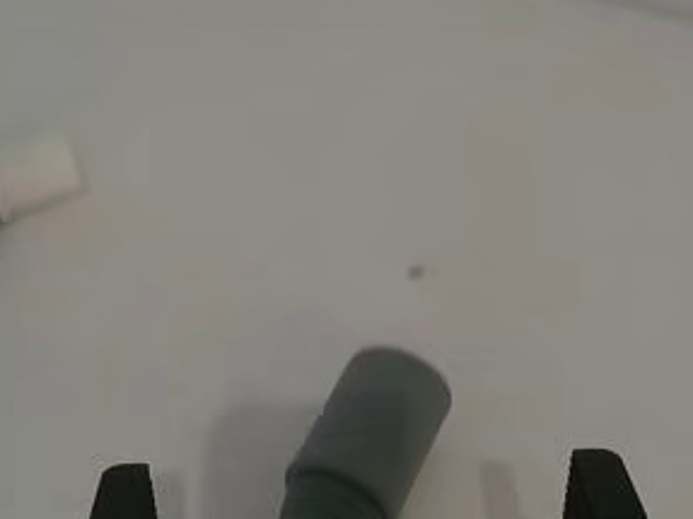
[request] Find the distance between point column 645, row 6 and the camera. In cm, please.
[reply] ~39.6 centimetres
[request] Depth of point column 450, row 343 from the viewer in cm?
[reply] ~26.7 centimetres
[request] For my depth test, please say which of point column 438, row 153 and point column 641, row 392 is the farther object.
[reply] point column 438, row 153
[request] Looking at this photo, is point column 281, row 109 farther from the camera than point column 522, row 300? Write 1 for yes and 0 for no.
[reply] 1
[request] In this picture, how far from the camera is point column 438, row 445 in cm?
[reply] ~24.5 centimetres
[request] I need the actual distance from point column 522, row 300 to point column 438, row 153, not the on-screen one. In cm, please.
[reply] ~6.6 centimetres
